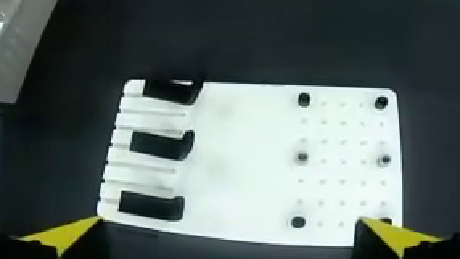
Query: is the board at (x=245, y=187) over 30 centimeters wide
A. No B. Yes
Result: A.
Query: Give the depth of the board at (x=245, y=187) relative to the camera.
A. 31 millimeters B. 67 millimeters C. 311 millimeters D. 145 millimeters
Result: C.
